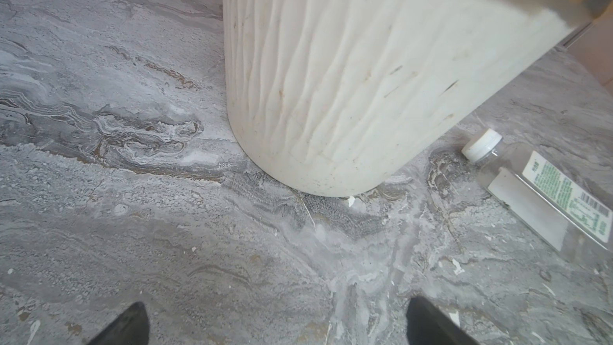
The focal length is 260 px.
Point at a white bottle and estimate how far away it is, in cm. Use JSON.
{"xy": [578, 225], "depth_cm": 26.6}
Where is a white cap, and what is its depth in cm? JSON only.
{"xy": [481, 144], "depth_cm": 30.8}
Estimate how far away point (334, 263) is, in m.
0.24
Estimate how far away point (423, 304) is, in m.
0.09
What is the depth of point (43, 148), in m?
0.24
